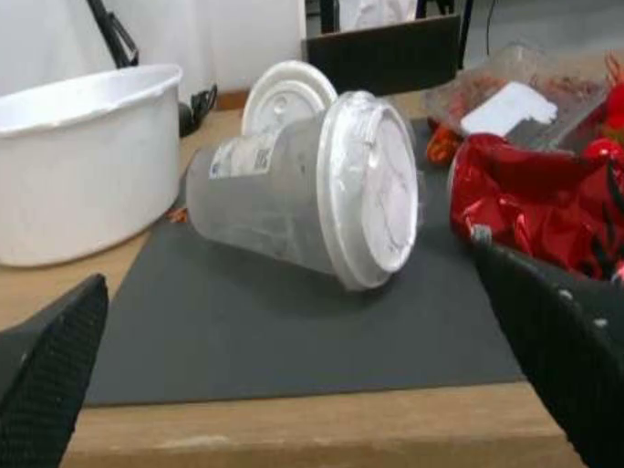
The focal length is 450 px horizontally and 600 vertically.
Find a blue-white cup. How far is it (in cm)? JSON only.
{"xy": [261, 189], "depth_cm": 26.7}
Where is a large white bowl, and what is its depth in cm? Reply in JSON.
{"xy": [60, 157], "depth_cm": 32.0}
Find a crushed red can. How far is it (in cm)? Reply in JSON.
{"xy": [589, 202], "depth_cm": 21.6}
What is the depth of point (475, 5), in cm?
245.3
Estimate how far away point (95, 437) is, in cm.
20.3
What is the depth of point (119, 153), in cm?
34.4
